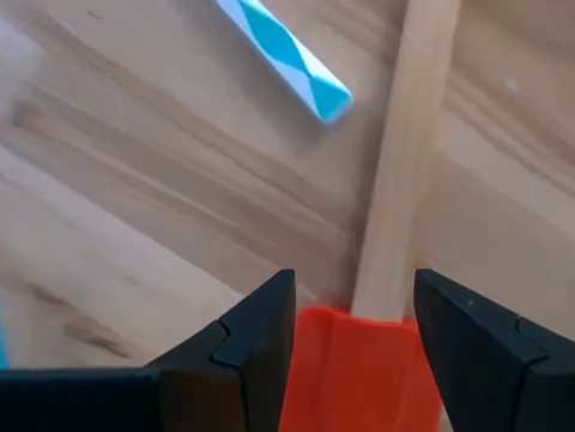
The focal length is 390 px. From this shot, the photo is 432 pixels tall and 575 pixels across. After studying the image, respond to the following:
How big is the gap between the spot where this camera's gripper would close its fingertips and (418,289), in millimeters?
17

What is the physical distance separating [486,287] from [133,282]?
14.2 centimetres

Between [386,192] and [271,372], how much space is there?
89mm

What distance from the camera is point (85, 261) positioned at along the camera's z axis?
16.7cm

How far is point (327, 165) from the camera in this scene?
0.15 metres

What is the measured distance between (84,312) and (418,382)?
14.1 cm

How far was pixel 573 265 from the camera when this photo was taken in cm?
13.8

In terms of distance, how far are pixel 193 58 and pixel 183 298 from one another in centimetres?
9.5

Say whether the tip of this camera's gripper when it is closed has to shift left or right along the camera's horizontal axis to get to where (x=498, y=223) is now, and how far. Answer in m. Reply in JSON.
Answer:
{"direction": "right", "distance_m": 0.060}

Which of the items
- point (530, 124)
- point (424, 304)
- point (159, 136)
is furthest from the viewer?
point (159, 136)

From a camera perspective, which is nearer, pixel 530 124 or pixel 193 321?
pixel 530 124

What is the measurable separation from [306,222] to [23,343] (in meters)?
0.14

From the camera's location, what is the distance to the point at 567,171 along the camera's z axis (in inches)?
5.27

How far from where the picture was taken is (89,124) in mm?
160

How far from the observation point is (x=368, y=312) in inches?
5.93

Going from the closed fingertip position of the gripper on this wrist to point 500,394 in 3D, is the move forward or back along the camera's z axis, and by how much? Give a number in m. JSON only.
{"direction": "back", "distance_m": 0.046}

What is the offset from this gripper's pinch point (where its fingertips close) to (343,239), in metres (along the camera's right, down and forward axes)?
(0.002, -0.009, 0.042)

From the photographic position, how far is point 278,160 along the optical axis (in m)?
0.15

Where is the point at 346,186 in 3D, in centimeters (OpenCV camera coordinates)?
(2.3, -1.1, 14.7)

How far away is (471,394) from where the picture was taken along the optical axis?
0.07m

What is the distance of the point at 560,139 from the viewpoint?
133 millimetres

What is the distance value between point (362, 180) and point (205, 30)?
0.08 m

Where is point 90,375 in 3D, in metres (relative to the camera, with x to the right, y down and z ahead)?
(-0.018, 0.014, 0.036)

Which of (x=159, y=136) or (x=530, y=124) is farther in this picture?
(x=159, y=136)

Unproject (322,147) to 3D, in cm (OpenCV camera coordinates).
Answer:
(1.4, -2.6, 14.7)

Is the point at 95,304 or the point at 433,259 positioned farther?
the point at 95,304

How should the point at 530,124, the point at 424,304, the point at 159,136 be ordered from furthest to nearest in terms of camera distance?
the point at 159,136, the point at 530,124, the point at 424,304
